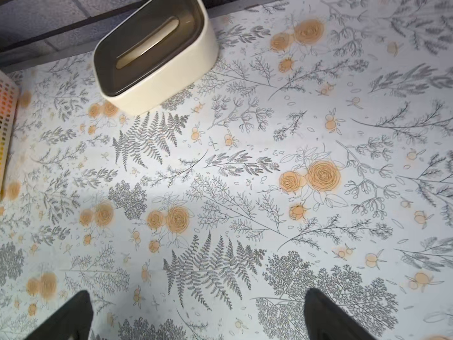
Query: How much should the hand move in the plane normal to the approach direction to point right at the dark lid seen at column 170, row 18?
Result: left: 43 millimeters and up: 145 millimeters
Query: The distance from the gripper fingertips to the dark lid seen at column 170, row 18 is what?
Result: approx. 368 millimeters
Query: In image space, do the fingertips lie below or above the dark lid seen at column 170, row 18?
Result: below
